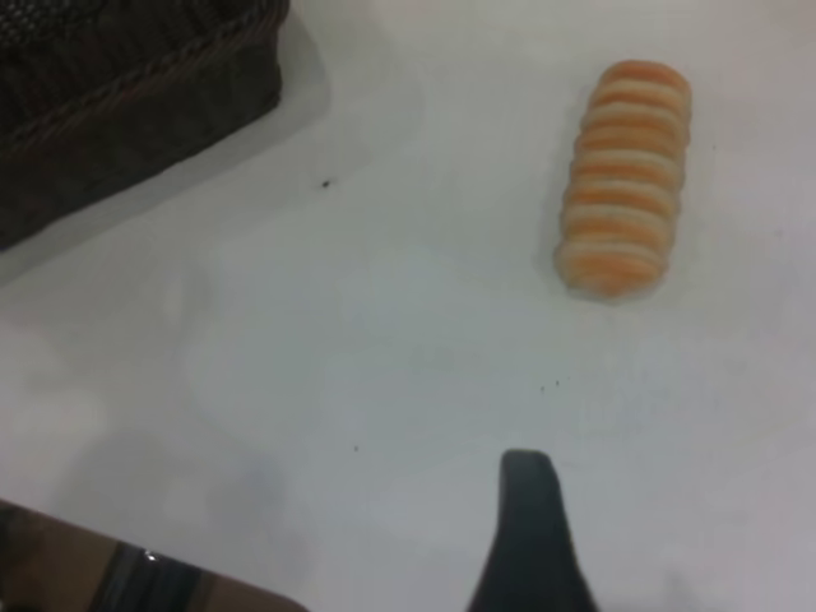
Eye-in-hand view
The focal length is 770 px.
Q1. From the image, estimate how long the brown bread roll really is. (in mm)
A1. 140 millimetres.

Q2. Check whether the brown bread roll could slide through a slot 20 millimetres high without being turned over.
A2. Nope.

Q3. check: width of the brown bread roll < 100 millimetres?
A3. Yep.

